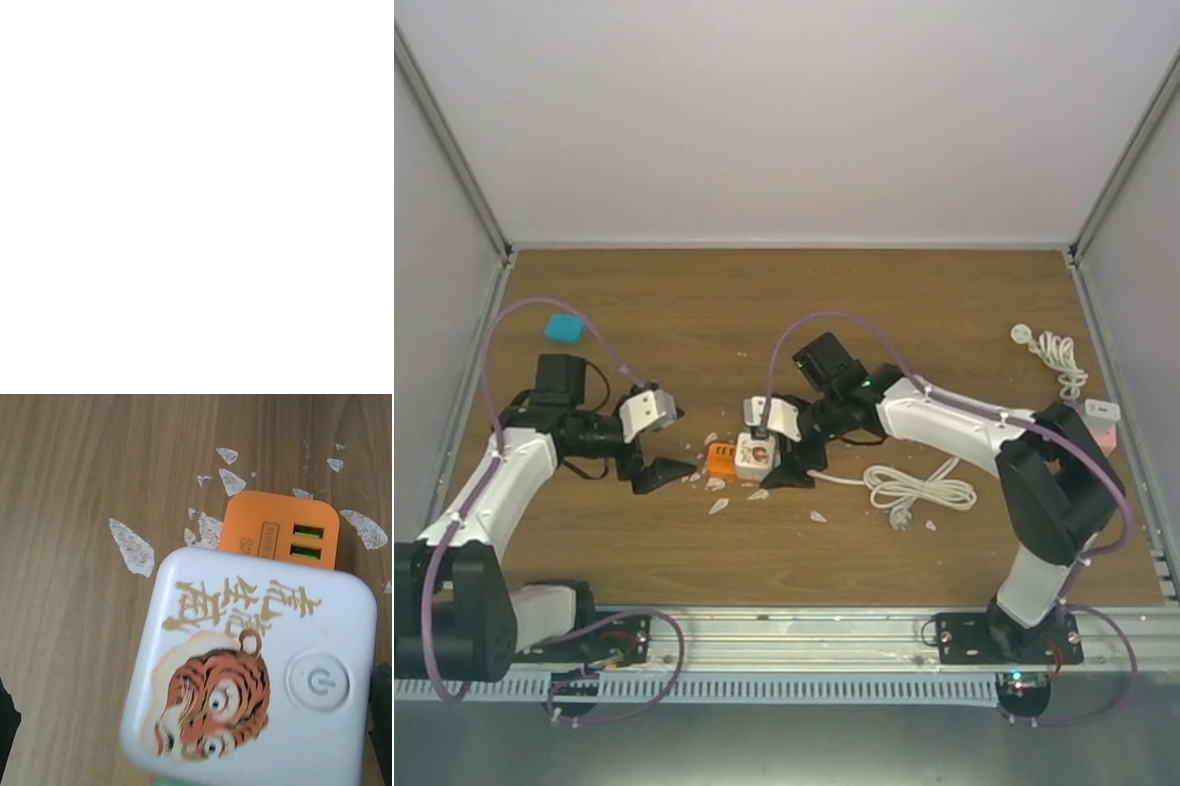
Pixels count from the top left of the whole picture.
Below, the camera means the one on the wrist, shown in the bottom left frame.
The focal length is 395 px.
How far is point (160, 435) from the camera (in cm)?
22.2
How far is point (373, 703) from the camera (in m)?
0.093
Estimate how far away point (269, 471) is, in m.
0.213
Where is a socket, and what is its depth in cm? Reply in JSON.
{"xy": [253, 670], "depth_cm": 9.2}
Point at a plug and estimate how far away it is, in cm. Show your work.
Pixel: (283, 529)
Endpoints: (225, 518), (338, 537)
Size in the image = sqrt((338 - 225)^2 + (537 - 518)^2) = 115 px
Real size ≈ 4.8 cm
Depth = focal length * real size / size in the image = 395 * 4.8 / 115 = 16.5 cm
